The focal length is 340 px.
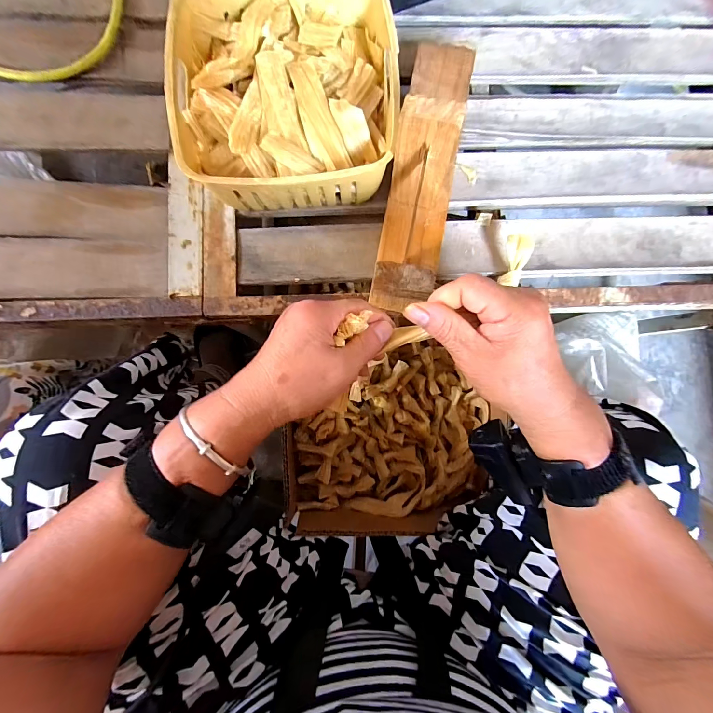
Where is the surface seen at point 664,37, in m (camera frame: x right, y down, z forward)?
(0.338, -0.351, 0.370)

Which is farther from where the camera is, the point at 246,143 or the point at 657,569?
the point at 246,143

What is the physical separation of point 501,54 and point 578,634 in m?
0.569

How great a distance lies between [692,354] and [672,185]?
623 mm

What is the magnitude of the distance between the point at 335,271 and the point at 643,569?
33.2 centimetres

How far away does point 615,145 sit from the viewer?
0.361 metres

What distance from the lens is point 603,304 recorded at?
351mm

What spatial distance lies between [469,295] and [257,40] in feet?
0.927

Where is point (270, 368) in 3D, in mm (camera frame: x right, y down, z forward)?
(-55, 7, 213)

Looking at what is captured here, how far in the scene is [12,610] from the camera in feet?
0.580

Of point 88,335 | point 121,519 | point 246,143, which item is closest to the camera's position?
point 121,519

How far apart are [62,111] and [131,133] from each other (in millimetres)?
72

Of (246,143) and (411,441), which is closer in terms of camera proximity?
(246,143)

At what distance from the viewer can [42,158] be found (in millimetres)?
687

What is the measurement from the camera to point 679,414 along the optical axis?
759 millimetres

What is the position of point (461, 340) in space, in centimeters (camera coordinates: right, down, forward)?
(6.9, -1.1, 22.0)

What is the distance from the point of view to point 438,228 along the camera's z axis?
323 mm

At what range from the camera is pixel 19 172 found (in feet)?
2.150

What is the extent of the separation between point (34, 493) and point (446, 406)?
1.522 ft

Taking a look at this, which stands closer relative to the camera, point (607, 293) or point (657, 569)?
point (657, 569)

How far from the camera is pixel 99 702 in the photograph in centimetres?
20.3

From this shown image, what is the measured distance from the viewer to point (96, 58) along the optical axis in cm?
34.9

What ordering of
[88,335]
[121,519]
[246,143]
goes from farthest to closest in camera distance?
1. [88,335]
2. [246,143]
3. [121,519]
